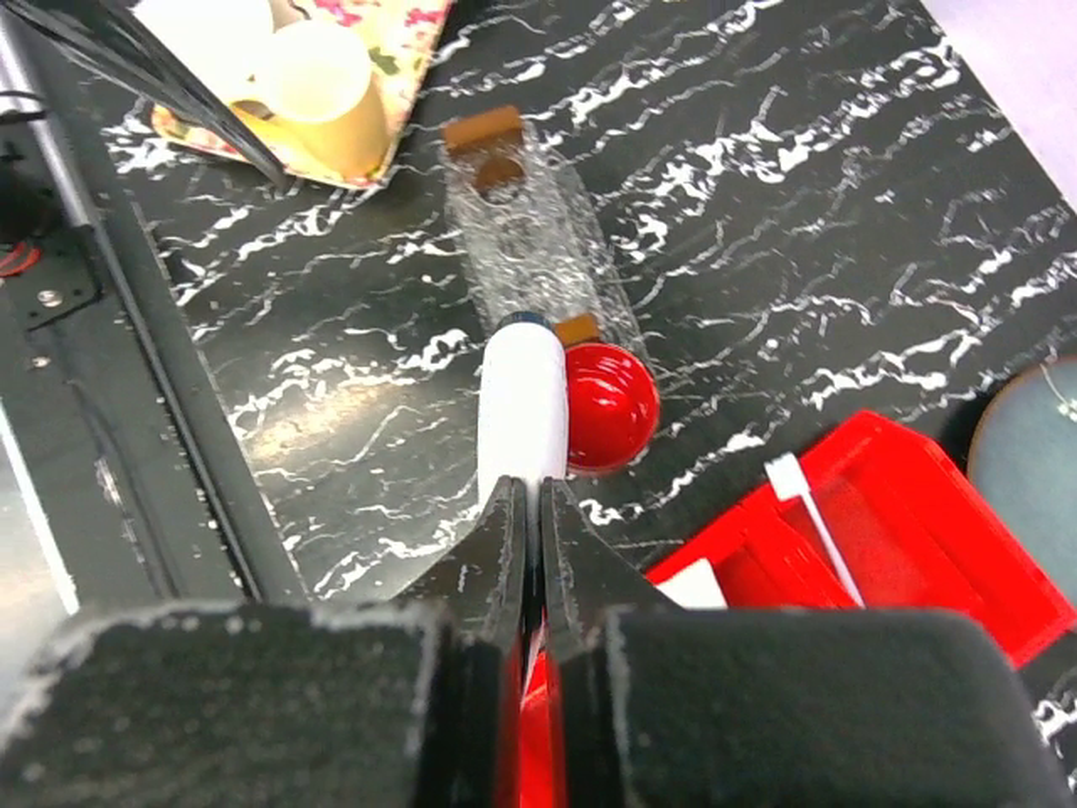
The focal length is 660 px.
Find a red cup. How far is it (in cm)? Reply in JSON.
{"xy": [611, 386], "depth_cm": 46.7}
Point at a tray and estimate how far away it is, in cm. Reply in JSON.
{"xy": [401, 29], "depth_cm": 58.7}
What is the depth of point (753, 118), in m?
0.568
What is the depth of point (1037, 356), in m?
0.527
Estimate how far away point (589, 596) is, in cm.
8.3
